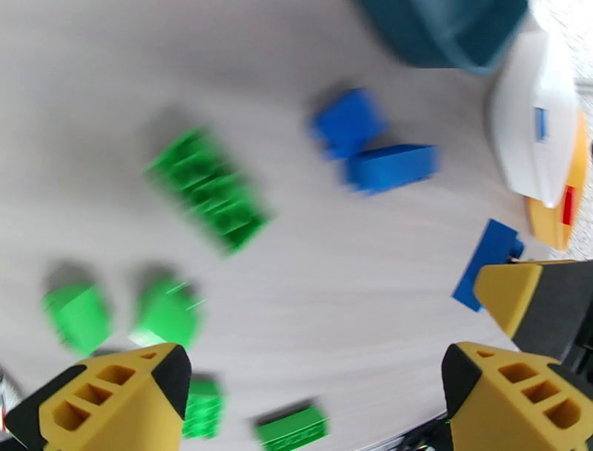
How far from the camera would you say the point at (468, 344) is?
8.2 cm
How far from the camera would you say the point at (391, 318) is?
26.8 cm
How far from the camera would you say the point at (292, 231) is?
19.8 cm
